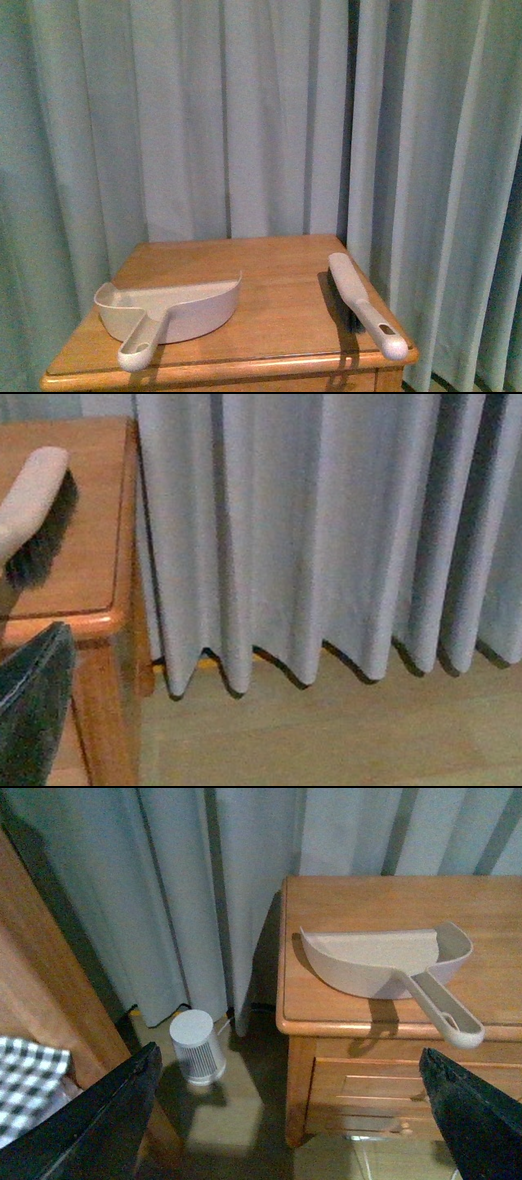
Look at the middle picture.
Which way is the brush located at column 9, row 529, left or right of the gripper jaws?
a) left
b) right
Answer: a) left
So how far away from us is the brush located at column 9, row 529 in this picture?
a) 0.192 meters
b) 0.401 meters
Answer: b) 0.401 meters
